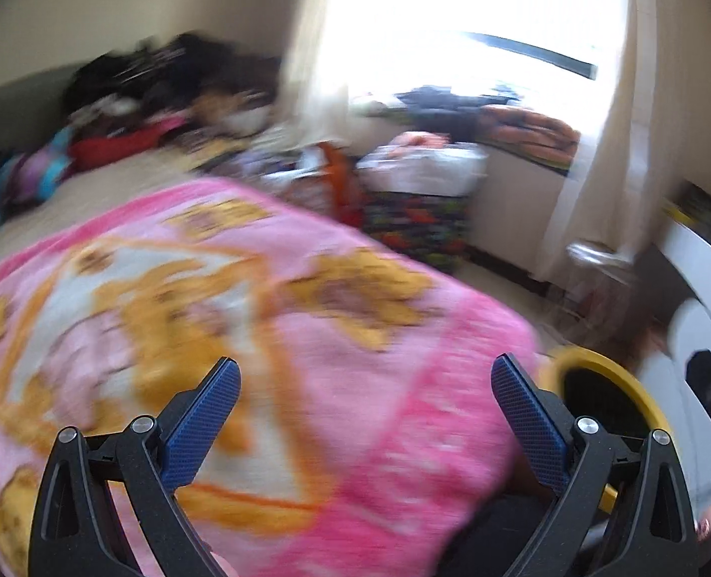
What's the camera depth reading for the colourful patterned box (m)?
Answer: 1.23 m
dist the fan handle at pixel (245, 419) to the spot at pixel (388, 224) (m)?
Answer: No fan handle in view, so I can't say.
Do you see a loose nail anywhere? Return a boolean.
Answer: false
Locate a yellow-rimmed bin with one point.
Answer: (613, 367)
